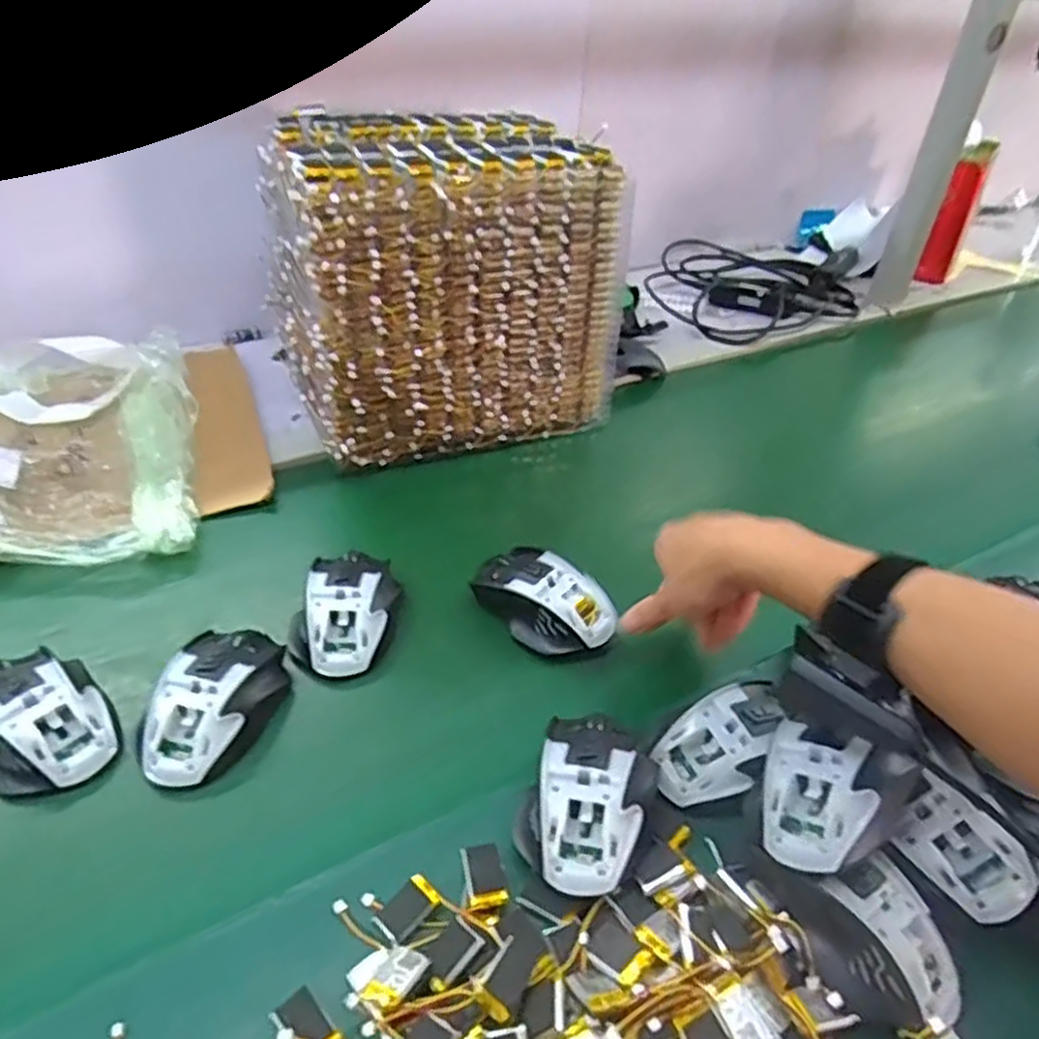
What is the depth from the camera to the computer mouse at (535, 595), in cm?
57.2
